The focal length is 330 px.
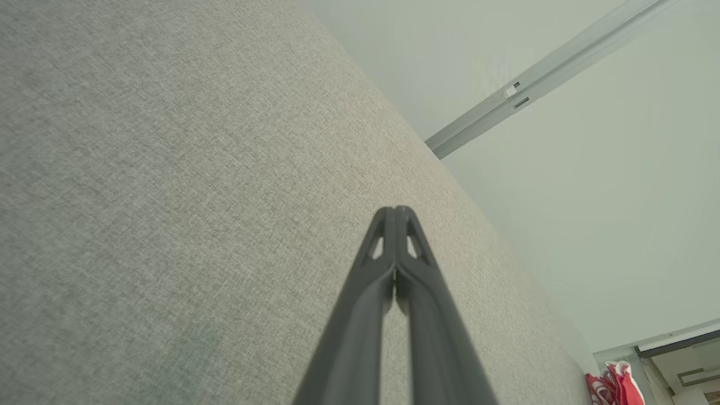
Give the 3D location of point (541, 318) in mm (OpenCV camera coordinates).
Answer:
(247, 159, 427)

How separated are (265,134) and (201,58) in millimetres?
59

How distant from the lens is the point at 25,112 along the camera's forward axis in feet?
0.420

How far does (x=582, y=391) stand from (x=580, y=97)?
0.548 meters

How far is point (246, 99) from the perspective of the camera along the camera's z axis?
21.4 cm

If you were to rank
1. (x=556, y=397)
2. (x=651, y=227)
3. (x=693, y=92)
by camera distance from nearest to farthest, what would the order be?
1. (x=556, y=397)
2. (x=693, y=92)
3. (x=651, y=227)

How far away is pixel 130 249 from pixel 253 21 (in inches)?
8.19

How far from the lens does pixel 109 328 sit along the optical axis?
0.394 ft

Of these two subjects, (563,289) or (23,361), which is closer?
(23,361)

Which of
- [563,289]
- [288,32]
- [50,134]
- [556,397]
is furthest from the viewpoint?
[563,289]

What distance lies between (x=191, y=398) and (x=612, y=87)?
807 millimetres

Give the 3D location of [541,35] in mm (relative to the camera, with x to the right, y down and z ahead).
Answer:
(344, -318, 588)

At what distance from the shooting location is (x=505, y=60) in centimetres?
63.2

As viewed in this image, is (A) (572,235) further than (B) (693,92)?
Yes

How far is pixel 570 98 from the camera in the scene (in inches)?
25.39

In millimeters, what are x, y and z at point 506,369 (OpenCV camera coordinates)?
(134, 154, 289)

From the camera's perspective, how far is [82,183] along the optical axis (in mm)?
132

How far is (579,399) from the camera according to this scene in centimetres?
39.4

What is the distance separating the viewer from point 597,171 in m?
0.706

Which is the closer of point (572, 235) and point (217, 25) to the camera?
point (217, 25)

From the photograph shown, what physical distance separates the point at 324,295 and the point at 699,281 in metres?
1.096

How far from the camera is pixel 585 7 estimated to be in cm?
54.3

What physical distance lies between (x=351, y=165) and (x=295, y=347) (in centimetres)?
14.4
